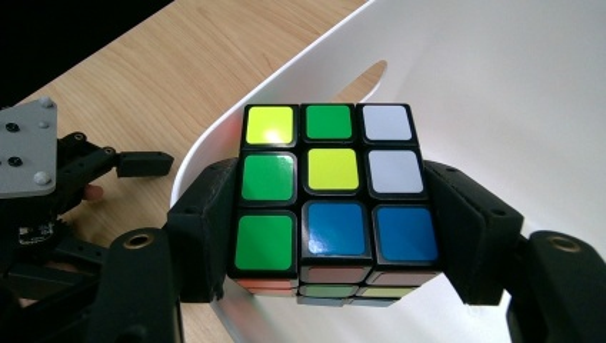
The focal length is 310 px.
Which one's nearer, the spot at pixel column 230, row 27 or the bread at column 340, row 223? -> bread not visible
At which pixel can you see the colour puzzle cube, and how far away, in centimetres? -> column 332, row 193, 8.9 cm
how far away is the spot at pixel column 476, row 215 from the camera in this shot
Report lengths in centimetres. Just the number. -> 6.8
